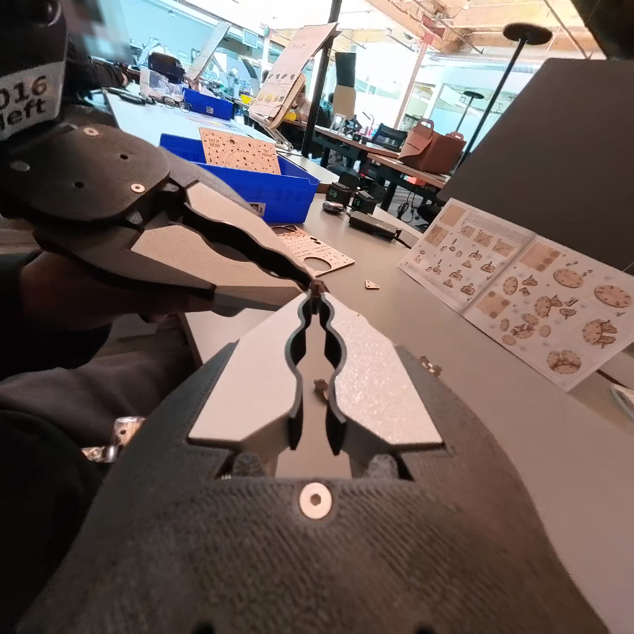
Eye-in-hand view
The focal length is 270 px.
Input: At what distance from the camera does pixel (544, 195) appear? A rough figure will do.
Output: Pixel (544, 195) sits about 44 cm away.
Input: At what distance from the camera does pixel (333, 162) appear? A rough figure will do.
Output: Pixel (333, 162) sits about 354 cm away.
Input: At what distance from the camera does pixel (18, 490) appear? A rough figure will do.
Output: Pixel (18, 490) sits about 17 cm away.
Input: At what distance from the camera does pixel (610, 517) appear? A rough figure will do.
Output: Pixel (610, 517) sits about 25 cm away.
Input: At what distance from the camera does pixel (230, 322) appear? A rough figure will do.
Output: Pixel (230, 322) sits about 32 cm away.
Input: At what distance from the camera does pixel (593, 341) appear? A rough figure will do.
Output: Pixel (593, 341) sits about 37 cm away.
